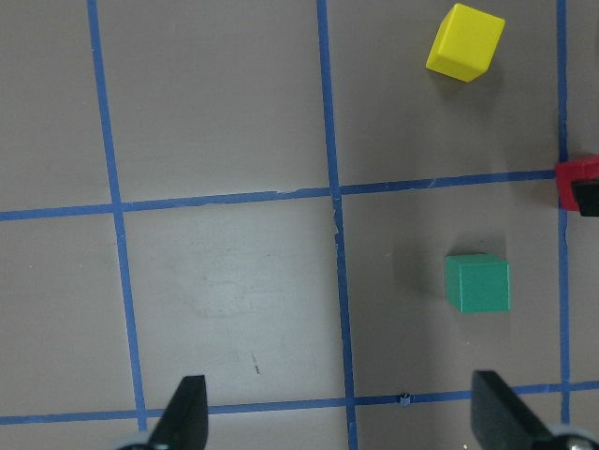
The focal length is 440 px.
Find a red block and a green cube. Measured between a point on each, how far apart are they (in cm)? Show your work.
Red block: pixel (583, 169), depth ≈ 41.1 cm
Green cube: pixel (477, 278), depth ≈ 42.4 cm
Difference in the image plane ≈ 14.1 cm
Depth difference = 42.4 - 41.1 = 1.3 cm
Straight-line distance = √(difference in the image plane² + depth difference²) = √(14.1² + 1.3²) = 14.2 cm
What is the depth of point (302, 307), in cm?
49.2
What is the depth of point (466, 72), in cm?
42.3
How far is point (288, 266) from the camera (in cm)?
48.4
